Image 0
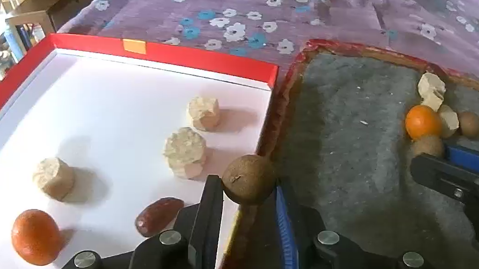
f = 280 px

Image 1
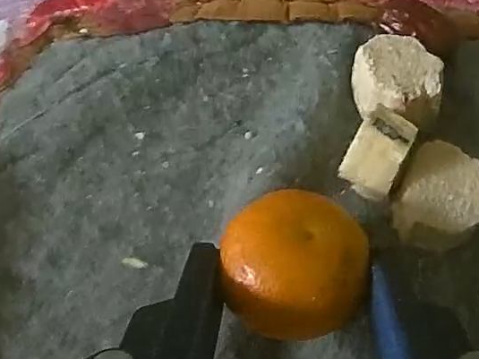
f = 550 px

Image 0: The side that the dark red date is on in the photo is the left.
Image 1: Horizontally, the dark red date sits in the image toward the right.
